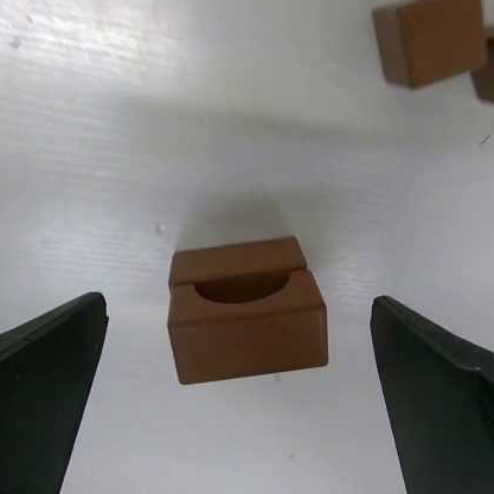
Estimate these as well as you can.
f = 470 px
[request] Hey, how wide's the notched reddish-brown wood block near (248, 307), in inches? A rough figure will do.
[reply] approximately 2 in
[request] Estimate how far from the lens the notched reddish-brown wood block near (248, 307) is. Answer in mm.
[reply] approximately 176 mm
